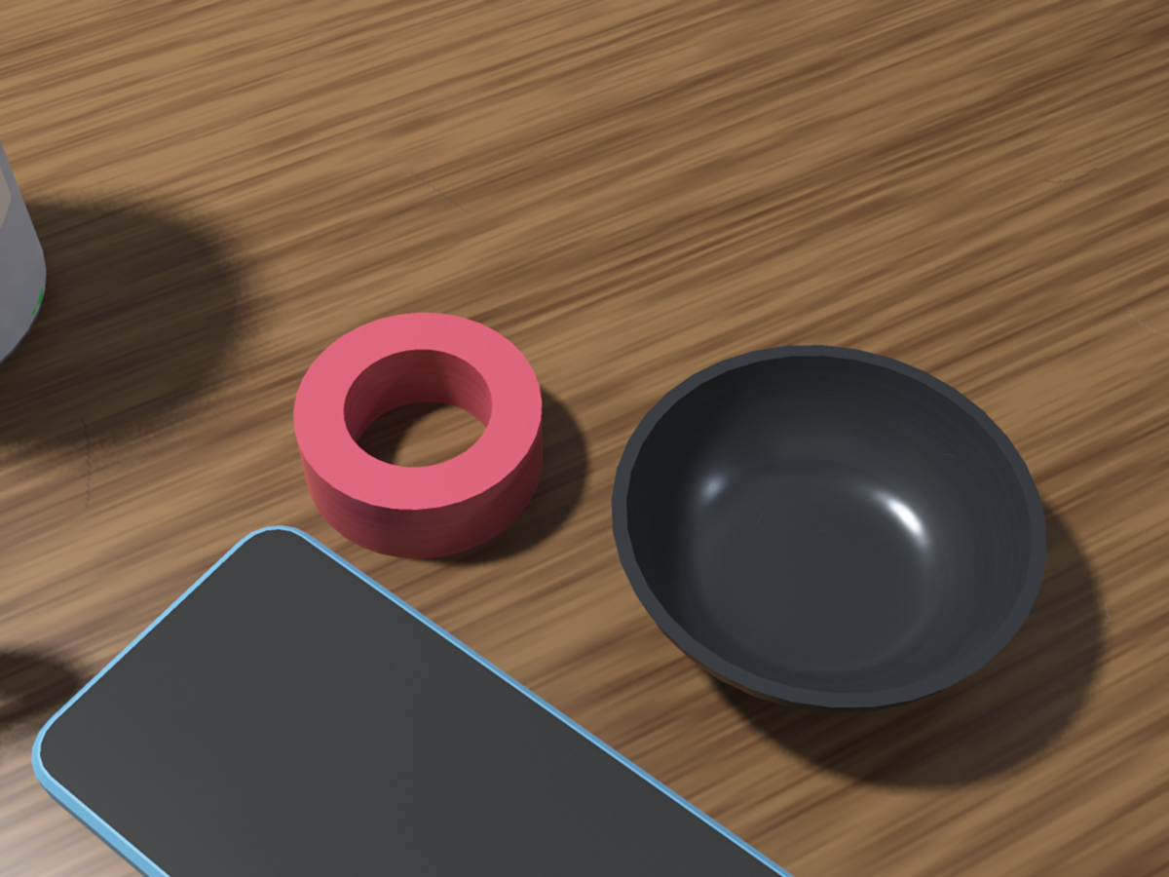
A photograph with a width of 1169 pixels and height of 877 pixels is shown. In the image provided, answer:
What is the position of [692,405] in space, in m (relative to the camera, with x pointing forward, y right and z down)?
(0.342, 0.023, -0.007)

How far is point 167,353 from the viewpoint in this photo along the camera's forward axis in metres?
0.381

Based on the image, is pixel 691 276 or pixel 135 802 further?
pixel 691 276

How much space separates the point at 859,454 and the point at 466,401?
8.9 cm

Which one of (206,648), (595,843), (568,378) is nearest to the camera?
(595,843)

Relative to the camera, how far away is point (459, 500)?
13.14 inches

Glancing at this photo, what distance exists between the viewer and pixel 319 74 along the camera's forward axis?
1.439 ft

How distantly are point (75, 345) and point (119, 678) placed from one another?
0.097 m

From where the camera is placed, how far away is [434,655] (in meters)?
0.324

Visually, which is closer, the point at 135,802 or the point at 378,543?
the point at 135,802

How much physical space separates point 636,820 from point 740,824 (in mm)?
22

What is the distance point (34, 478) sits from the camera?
35.9cm

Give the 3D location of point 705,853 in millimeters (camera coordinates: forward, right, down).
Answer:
(300, 23, 77)

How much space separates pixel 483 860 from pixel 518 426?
3.66 inches

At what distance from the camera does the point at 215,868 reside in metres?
0.298

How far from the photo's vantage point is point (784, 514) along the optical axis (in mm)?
350

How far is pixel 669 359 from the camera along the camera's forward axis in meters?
0.381

